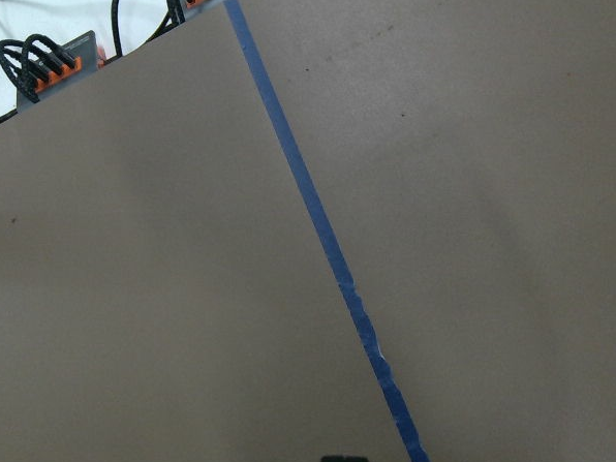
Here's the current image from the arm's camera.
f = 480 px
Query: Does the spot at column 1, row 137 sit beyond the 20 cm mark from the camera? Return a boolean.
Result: True
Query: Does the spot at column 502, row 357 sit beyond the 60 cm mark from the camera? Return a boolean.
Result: False
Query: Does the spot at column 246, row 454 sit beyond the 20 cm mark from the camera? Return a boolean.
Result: True
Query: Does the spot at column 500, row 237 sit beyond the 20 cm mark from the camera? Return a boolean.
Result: True
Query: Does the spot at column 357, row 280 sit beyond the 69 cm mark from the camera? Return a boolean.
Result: False
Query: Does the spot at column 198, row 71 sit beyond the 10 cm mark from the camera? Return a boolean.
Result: True
